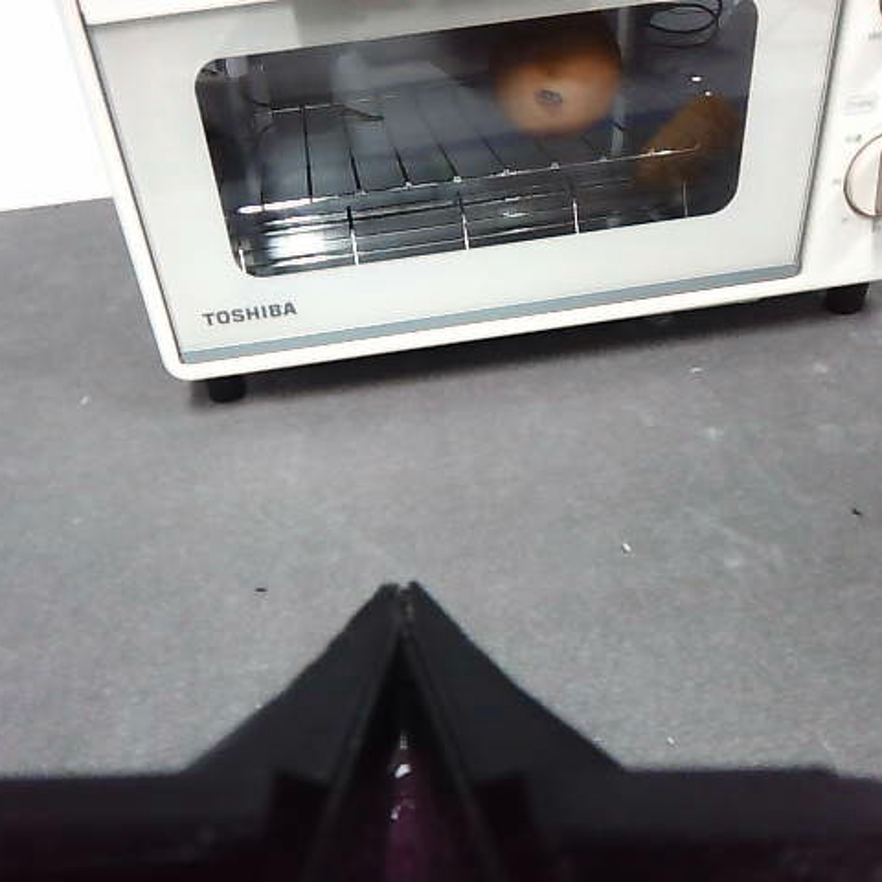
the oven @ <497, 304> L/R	right
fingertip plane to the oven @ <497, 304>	11.1 inches
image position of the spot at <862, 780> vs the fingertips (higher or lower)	lower
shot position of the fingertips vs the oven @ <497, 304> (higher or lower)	lower
